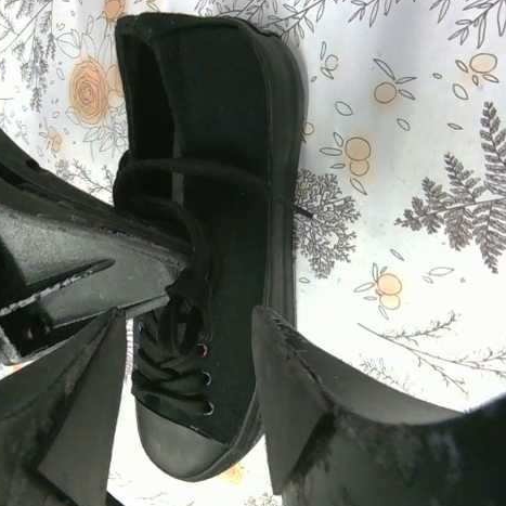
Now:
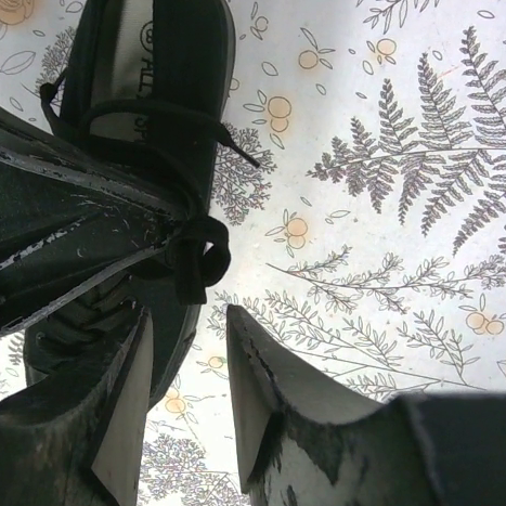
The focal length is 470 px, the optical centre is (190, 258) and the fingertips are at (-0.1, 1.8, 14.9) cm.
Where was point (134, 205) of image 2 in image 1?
[141, 255]
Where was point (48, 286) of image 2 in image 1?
[80, 321]
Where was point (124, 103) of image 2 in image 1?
[158, 163]
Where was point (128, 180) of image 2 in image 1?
[143, 232]
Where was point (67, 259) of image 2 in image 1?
[92, 300]
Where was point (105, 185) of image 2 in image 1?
[110, 238]
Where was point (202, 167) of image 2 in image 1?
[255, 217]
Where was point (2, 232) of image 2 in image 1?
[36, 275]
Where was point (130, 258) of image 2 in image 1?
[148, 303]
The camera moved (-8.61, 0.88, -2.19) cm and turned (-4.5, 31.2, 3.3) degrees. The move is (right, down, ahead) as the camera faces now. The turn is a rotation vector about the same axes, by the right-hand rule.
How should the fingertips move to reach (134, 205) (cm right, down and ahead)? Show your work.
Match in image 1: (141, 255)
Lens distortion: small
Corrected for the turn = (141, 255) rotated by (4.5, -31.2, -3.3) degrees = (-168, 224)
Parallax in x = -168 - 134 = -302 px
Pixels from centre = -168 - 190 = -358 px
Depth = (focal length · move right - pixels from centre · move ahead) / parallax = (470 · (-8.61) - (-358) · (-2.19)) / (-302) = (-4046.7 - 784.02) / (-302) = -4830.72 / (-302) = 16.0 cm
Right of the camera = (x - centre x) · depth / focal length = (134 - 190) · 16.0 / 470 = -1.9 cm
Down from the camera = (y - centre y) · depth / focal length = (205 - 258) · 16.0 / 470 = -1.8 cm
Offset = (right, down, depth) - fingertips = (-1.9, -1.8, 16.0) - (-0.1, 1.8, 14.9) = (-1.8, -3.6, 1.1) cm
Would the fingertips close on that exact spot? no
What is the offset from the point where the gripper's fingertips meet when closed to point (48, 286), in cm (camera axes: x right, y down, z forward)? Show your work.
Match in image 1: (80, 321)
Lens distortion: small
Corrected for the turn = (80, 321) rotated by (4.5, -31.2, -3.3) degrees = (-261, 316)
Parallax in x = -261 - 48 = -309 px
Pixels from centre = -261 - 190 = -451 px
Depth = (focal length · move right - pixels from centre · move ahead) / parallax = (470 · (-8.61) - (-451) · (-2.19)) / (-309) = (-4046.7 - 987.69) / (-309) = -5034.39 / (-309) = 16.3 cm
Right of the camera = (x - centre x) · depth / focal length = (48 - 190) · 16.3 / 470 = -4.9 cm
Down from the camera = (y - centre y) · depth / focal length = (286 - 258) · 16.3 / 470 = 1.0 cm
Offset = (right, down, depth) - fingertips = (-4.9, 1.0, 16.3) - (-0.1, 1.8, 14.9) = (-4.8, -0.8, 1.4) cm
Would the fingertips close on that exact spot? no
